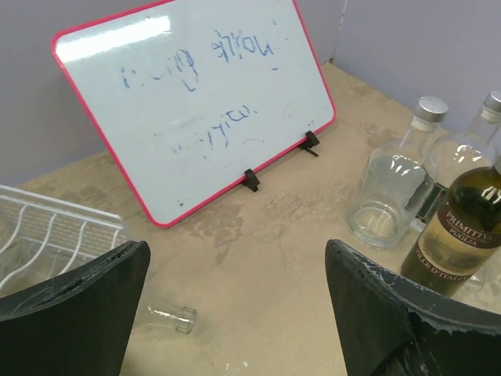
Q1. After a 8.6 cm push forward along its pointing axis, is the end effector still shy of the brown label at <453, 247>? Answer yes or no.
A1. Yes.

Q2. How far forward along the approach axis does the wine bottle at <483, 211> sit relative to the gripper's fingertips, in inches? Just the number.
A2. 4.7

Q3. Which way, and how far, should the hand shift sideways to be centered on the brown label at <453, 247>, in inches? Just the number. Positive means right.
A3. 8.8

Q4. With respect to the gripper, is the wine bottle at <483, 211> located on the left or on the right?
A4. right

